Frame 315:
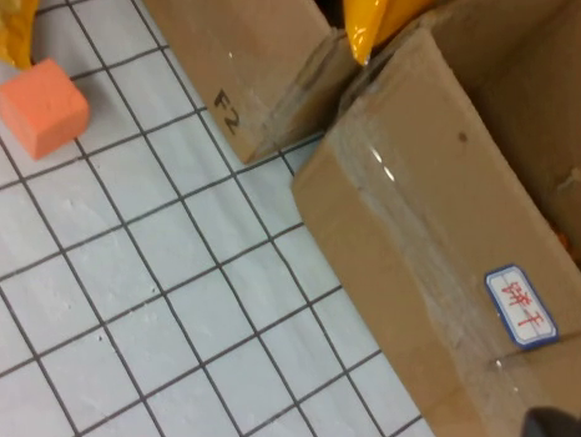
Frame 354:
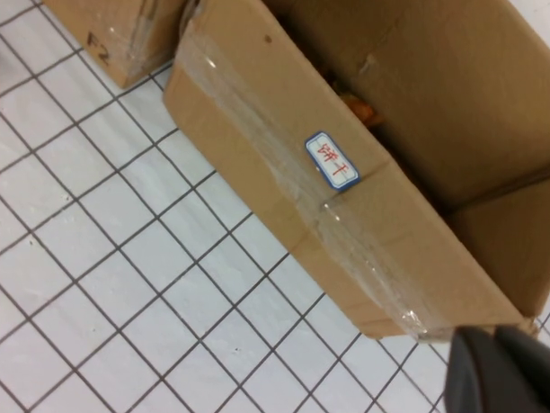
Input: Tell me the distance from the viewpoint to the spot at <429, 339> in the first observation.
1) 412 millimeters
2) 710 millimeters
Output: 1
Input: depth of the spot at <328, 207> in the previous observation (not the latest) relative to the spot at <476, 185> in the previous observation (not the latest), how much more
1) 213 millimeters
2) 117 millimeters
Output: 2
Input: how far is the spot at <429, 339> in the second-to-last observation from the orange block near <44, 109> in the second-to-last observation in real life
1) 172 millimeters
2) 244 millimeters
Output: 2
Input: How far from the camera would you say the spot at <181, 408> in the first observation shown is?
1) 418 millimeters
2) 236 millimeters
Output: 1
